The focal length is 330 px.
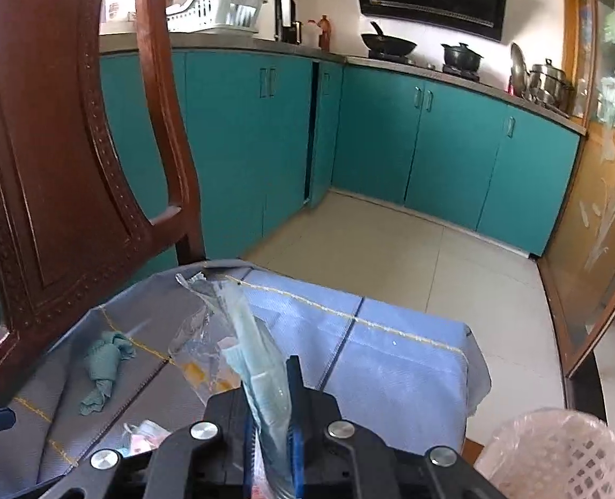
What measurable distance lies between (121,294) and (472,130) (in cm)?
158.8

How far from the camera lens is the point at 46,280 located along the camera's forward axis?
0.765ft

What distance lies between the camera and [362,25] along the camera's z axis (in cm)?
174.9

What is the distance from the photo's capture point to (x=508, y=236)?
1.52 m

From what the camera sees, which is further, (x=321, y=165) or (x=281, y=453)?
(x=321, y=165)

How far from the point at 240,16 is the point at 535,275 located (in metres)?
1.68

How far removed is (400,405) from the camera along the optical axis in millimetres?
287

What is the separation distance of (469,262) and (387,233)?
1.357 feet

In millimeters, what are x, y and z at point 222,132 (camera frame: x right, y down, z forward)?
(-229, -333, 865)

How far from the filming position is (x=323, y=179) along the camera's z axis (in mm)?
1673

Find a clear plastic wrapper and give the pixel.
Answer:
(247, 358)

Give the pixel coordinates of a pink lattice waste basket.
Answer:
[567, 493]

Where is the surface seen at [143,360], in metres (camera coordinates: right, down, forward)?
(-0.174, 0.117, 0.308)

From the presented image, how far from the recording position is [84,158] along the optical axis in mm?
267

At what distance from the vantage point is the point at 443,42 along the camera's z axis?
5.138 ft

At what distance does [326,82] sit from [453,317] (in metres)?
1.08

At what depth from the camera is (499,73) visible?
150.0cm

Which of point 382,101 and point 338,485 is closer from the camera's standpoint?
point 338,485

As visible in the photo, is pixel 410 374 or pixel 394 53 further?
pixel 394 53
